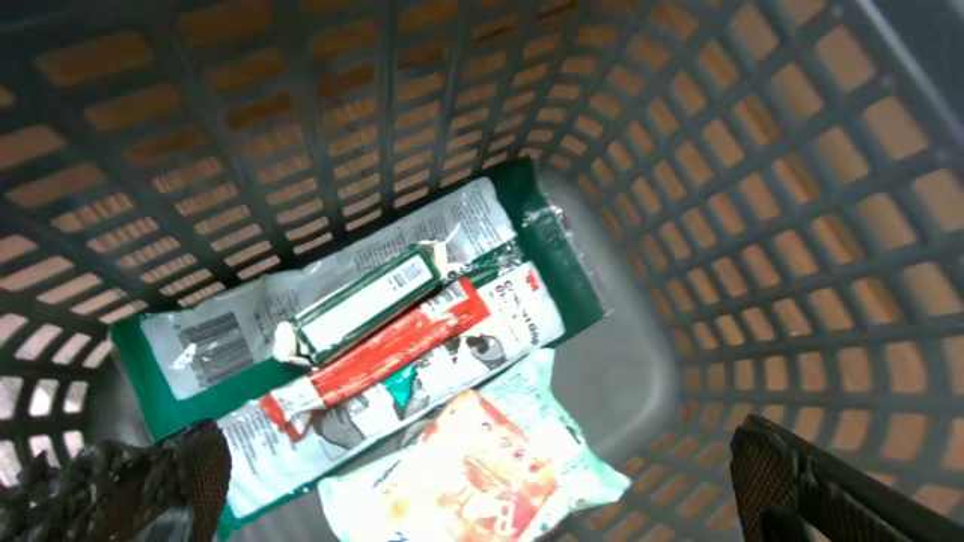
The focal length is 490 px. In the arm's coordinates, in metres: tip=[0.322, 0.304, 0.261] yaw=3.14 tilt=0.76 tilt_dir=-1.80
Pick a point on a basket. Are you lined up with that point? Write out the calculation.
Basket: pixel (229, 130)
Spot straight below the gripper: (420, 425)
Offset right in the picture ≈ -0.081 m
Offset up in the picture ≈ 0.108 m
Picture right, in the arm's axes = (cos(yaw), sin(yaw)) = (cos(3.14), sin(3.14)) = (-1.000, 0.002)
Picture up, in the arm's axes = (-sin(yaw), cos(yaw)) = (-0.002, -1.000)
Move = offset right × picture right + offset up × picture up = -0.081 × (-1.000, 0.002) + 0.108 × (-0.002, -1.000) = (0.081, -0.108) m
Goal = tip + move = (0.322, 0.304) + (0.081, -0.108) = (0.403, 0.196) m
Distance to move = √(0.081² + (-0.108)²) = 0.135 m
Lined up (within 0.02 m)? 0.135 ≥ 0.02, so no
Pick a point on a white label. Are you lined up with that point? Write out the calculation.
White label: pixel (353, 313)
Spot straight below the gripper: (420, 425)
Offset right in the picture ≈ -0.035 m
Offset up in the picture ≈ 0.062 m
Picture right, in the arm's axes = (cos(yaw), sin(yaw)) = (cos(3.14), sin(3.14)) = (-1.000, 0.002)
Picture up, in the arm's axes = (-sin(yaw), cos(yaw)) = (-0.002, -1.000)
Move = offset right × picture right + offset up × picture up = -0.035 × (-1.000, 0.002) + 0.062 × (-0.002, -1.000) = (0.035, -0.062) m
Goal = tip + move = (0.322, 0.304) + (0.035, -0.062) = (0.357, 0.242) m
Distance to move = √(0.035² + (-0.062)²) = 0.071 m
Lined up (within 0.02 m)? 0.071 ≥ 0.02, so no
